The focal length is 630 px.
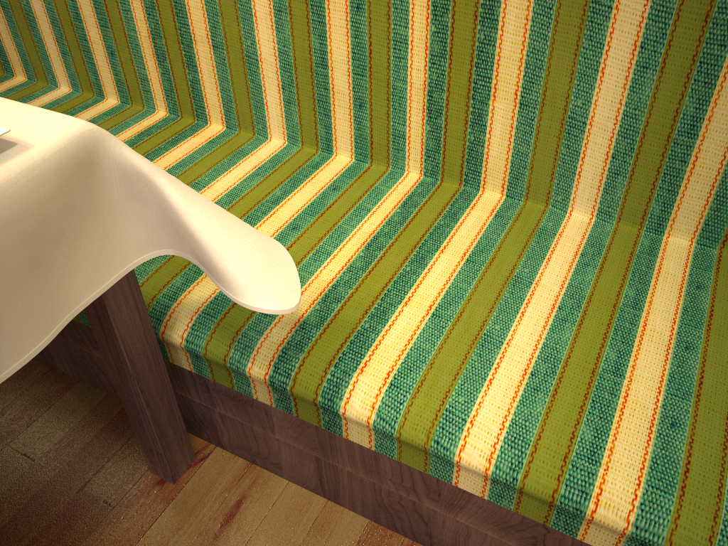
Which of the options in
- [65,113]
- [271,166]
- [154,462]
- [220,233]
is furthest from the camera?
[65,113]

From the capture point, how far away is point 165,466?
1.21 meters

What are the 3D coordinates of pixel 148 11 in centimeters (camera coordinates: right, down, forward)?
(-53, -65, 156)

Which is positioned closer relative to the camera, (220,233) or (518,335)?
(220,233)

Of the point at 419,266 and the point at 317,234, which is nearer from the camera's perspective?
the point at 419,266

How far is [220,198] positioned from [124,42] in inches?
23.4

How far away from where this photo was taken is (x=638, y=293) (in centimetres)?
113

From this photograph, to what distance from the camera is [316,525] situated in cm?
118

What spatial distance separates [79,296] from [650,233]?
1054 mm

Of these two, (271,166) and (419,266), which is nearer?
(419,266)

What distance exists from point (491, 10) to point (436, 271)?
1.62ft

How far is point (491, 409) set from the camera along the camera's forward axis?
950 millimetres

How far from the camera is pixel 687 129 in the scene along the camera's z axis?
3.68 feet

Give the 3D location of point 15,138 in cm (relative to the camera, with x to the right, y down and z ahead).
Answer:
(-43, -16, 77)

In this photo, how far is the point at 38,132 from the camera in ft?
2.56

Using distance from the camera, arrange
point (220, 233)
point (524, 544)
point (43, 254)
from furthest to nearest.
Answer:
point (524, 544), point (220, 233), point (43, 254)

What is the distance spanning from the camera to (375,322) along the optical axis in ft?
3.59

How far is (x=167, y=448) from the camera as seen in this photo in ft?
3.91

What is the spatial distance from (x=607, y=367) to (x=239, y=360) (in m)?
0.60

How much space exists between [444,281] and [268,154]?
625 mm

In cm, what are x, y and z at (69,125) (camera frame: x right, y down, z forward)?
(-37, -19, 79)

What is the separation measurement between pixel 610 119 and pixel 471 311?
0.45 m

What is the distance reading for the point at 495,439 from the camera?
0.92 m
